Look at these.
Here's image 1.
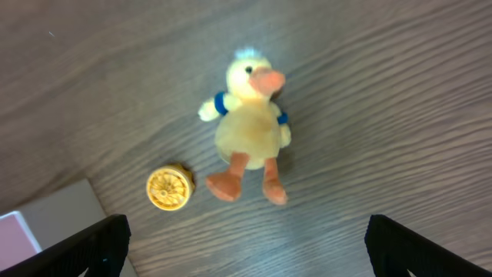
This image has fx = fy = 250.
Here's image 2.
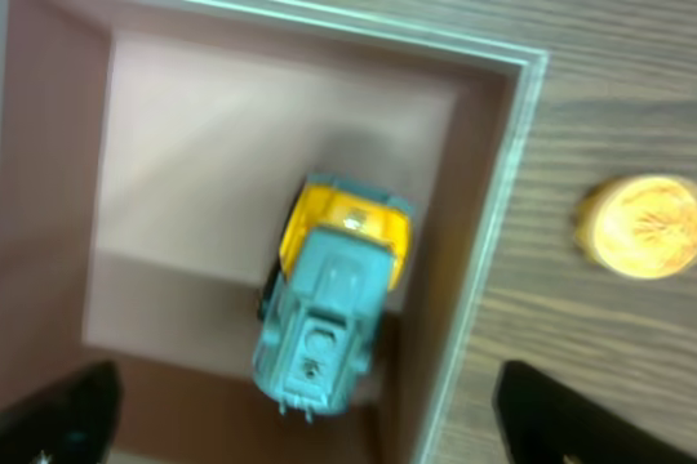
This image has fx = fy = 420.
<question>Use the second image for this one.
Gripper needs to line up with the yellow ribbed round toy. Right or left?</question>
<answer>right</answer>
